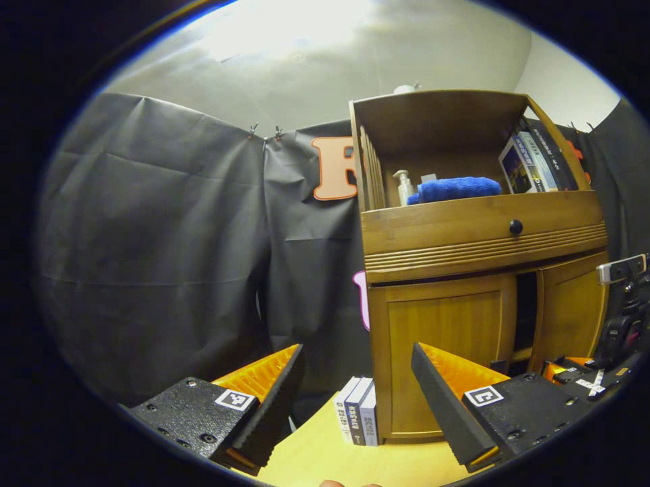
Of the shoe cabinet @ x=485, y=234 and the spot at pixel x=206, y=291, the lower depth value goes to the shoe cabinet @ x=485, y=234.
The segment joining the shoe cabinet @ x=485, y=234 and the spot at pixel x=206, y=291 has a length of 66 cm.
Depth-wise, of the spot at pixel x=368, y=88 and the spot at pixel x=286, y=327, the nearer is the spot at pixel x=286, y=327.
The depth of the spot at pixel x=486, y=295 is 28 cm.
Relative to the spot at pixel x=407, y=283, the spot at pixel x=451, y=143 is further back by 26 cm.
